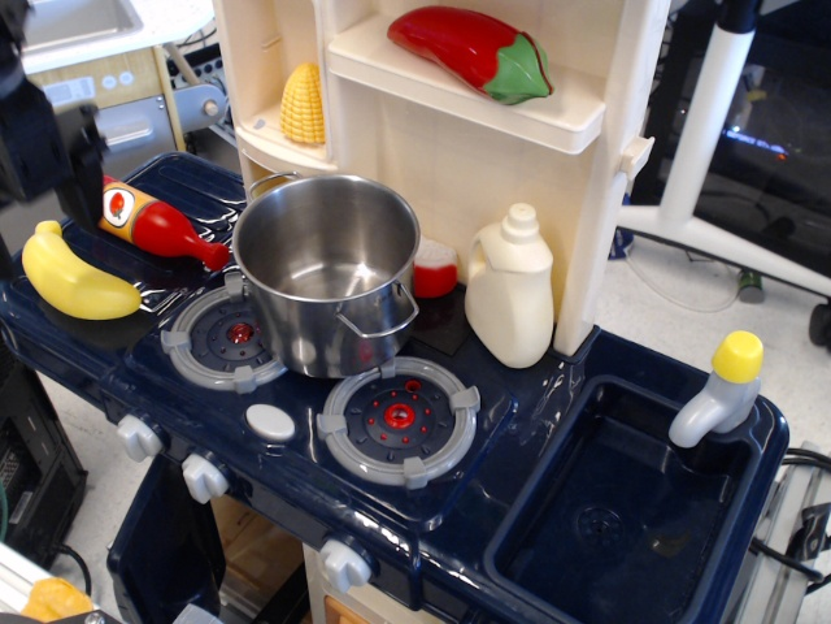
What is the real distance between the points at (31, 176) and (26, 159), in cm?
1.0
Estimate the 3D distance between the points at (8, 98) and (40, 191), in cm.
4.5
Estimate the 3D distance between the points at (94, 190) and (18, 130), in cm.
8.3
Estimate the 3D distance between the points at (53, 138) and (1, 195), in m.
0.037
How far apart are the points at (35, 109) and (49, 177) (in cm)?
3.6
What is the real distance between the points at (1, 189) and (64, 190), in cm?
7.2
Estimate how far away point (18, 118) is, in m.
0.329
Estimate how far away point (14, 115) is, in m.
0.327
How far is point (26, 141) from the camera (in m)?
0.338
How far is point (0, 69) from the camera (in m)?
0.335
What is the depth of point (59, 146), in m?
0.354
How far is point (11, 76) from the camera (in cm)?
33.7
